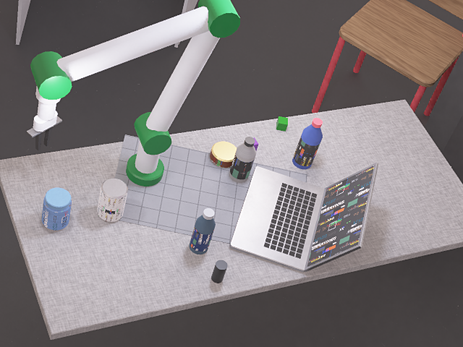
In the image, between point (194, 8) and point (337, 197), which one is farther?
point (194, 8)

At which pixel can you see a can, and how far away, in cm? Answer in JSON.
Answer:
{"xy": [223, 154], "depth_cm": 300.2}

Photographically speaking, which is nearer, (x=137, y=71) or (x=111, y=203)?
(x=111, y=203)

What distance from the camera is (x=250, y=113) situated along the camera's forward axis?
4221 mm

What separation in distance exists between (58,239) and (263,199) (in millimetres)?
624

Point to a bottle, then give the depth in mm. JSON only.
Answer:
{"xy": [202, 232], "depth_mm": 2702}

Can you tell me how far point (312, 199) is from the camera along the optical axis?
2985mm

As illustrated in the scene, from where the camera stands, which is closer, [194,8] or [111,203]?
[111,203]

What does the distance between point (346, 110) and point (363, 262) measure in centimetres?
63.0

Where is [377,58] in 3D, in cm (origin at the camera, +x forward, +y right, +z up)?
(393.8, 58.2, 45.9)

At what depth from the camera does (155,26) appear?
250.2 cm

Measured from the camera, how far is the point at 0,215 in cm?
358.8

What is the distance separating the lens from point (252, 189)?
296.2cm

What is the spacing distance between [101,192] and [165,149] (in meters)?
0.226

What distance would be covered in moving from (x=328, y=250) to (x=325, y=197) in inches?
10.08

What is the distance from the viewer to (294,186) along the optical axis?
3006 millimetres

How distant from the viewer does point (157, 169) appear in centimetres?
290.5

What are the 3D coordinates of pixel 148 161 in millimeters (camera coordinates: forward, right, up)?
(2847, -238, 34)

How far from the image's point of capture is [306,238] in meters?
2.880
